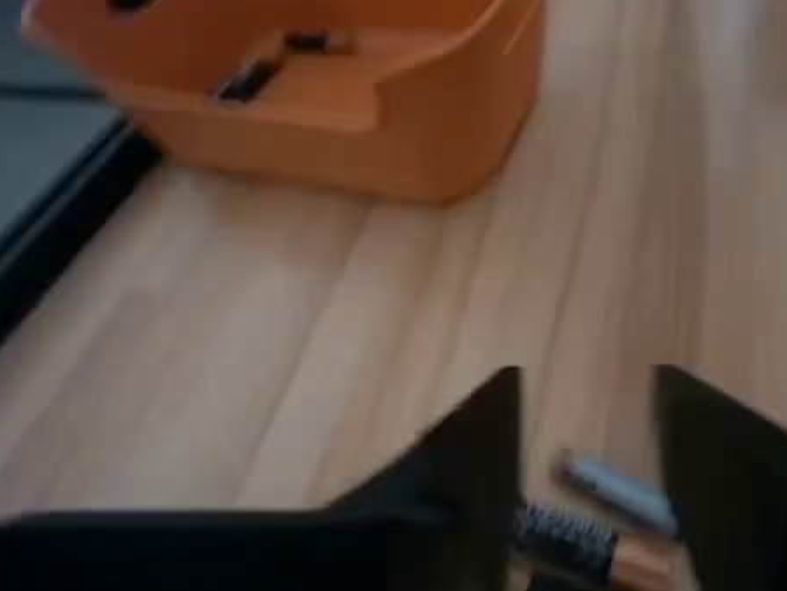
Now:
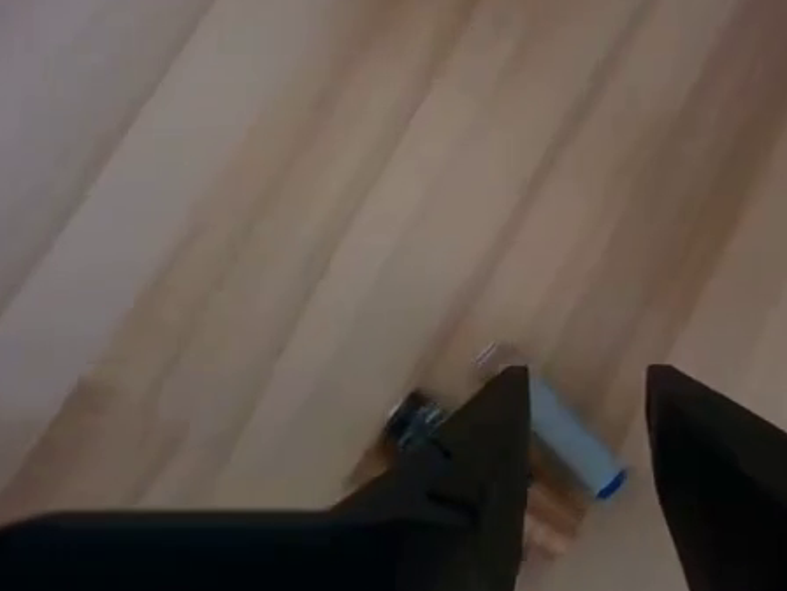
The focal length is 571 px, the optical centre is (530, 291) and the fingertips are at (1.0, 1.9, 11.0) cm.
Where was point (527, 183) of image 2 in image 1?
[545, 344]
